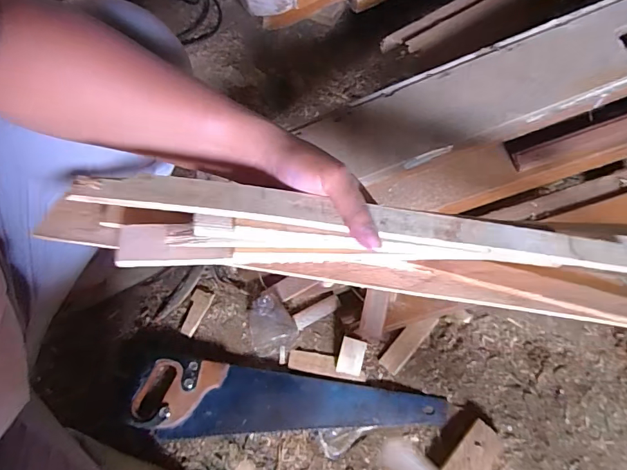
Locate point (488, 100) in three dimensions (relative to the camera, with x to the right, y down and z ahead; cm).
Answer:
(24.2, -18.7, 56.8)

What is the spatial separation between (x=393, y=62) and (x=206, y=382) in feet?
2.472

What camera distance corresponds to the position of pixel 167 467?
2.033 feet

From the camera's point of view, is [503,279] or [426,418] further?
[426,418]

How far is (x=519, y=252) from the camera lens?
1.164 feet

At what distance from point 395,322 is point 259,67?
2.119 ft

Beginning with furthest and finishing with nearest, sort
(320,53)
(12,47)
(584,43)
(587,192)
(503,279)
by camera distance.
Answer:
(320,53), (587,192), (584,43), (503,279), (12,47)

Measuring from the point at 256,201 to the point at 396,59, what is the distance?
2.389 ft

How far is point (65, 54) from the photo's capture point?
31.4cm

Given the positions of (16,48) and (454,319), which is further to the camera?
(454,319)

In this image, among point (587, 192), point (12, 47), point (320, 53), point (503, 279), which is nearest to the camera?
point (12, 47)

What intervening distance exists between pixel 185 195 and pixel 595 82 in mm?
557

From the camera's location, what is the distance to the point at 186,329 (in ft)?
2.297

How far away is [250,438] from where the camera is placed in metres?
0.639

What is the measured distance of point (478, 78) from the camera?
57.6cm

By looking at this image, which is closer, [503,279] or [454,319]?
[503,279]

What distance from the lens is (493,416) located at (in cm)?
64.6

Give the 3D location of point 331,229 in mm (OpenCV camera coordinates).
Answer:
(15, -4, 330)

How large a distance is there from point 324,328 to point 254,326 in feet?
0.396

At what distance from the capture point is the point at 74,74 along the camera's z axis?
0.317 meters

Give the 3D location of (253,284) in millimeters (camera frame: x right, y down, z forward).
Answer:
(-108, 88, 735)

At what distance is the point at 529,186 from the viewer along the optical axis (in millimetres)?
635

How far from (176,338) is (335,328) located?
27.2 centimetres
